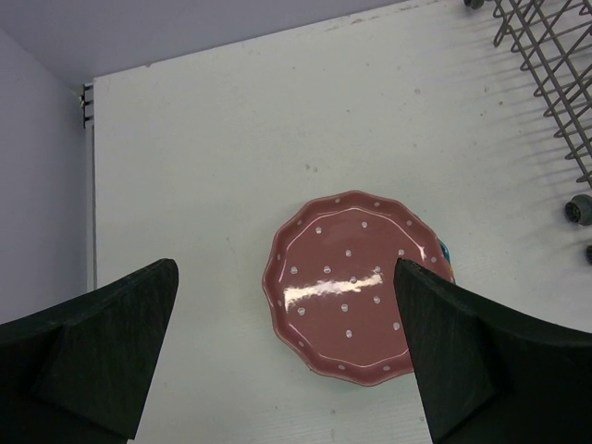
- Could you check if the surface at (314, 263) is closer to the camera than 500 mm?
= Yes
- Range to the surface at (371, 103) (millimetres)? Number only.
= 485
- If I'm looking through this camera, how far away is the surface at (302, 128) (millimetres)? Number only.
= 486
